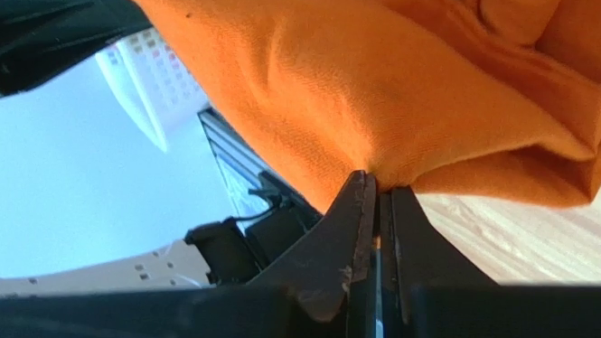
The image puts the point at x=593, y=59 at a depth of 21 cm.
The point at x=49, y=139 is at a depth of 82 cm.
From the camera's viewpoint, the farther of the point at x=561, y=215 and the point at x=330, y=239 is the point at x=561, y=215.
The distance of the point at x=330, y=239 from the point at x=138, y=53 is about 52 cm.
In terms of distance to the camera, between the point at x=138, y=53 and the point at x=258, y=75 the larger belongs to the point at x=138, y=53.
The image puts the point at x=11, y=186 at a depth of 82 cm.
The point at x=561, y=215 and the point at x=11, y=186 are 73 cm apart.
